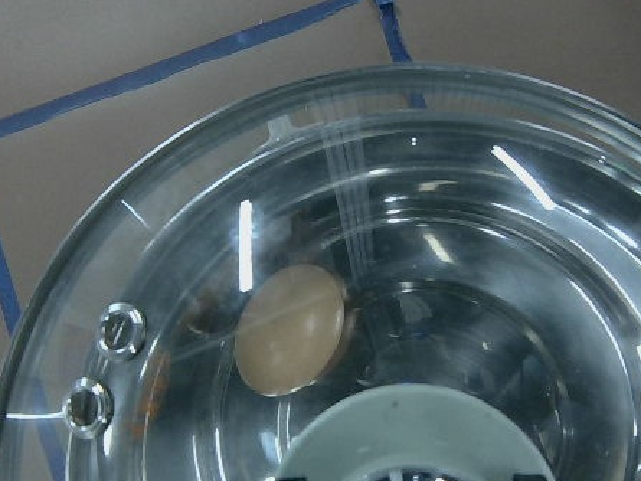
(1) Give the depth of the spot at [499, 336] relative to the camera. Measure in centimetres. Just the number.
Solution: 27.9
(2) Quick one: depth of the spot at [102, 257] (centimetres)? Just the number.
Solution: 22.2
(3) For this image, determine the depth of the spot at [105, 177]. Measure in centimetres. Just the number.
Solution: 37.3
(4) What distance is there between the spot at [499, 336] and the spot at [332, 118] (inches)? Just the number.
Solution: 4.7
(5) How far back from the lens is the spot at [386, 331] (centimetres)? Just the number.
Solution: 29.0
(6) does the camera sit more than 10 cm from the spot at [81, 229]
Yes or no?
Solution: yes
